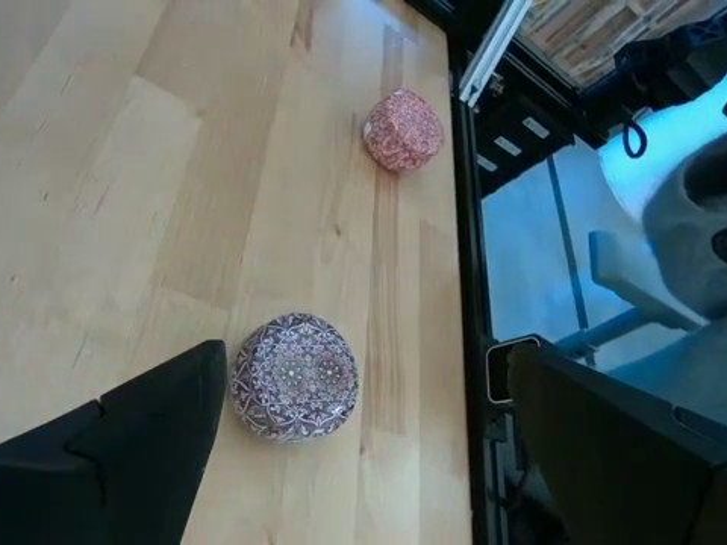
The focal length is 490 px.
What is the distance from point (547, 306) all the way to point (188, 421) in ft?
7.275

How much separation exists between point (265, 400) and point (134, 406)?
16.0 cm

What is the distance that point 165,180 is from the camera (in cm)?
28.0

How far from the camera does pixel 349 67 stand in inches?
17.53

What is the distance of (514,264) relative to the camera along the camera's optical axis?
212.8cm

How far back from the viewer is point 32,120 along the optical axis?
243 mm

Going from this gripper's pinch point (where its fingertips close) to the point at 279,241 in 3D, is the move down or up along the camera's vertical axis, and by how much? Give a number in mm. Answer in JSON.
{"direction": "up", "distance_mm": 40}

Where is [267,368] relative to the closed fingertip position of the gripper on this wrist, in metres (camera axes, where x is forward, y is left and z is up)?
(0.120, 0.046, -0.026)

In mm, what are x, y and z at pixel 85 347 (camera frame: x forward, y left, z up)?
(217, 130, -35)

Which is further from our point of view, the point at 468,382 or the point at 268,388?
the point at 468,382

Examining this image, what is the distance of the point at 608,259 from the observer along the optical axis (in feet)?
2.357

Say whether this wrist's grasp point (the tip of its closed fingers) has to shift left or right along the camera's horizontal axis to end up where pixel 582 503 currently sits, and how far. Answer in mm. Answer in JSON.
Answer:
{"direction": "right", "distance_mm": 36}

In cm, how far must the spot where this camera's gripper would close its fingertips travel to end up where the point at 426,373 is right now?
25.1

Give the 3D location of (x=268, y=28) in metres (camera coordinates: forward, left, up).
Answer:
(0.398, 0.078, 0.201)

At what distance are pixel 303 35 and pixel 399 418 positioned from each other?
328mm

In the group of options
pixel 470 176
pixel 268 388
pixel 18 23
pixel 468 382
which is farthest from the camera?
pixel 470 176

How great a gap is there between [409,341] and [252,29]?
27.3cm

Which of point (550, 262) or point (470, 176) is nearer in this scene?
point (470, 176)

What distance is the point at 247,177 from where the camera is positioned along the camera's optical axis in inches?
12.60

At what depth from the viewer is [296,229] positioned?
328 mm

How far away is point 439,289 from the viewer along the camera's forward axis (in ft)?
1.310

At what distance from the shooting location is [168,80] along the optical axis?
31.1 centimetres

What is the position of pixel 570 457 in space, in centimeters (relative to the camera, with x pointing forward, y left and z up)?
(8.8, -3.6, -3.2)

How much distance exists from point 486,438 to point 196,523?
8.47 inches

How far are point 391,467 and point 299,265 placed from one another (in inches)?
5.43

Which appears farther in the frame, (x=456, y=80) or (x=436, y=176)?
(x=456, y=80)

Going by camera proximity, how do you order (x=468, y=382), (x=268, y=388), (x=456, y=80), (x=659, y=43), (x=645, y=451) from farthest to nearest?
(x=659, y=43)
(x=456, y=80)
(x=468, y=382)
(x=268, y=388)
(x=645, y=451)
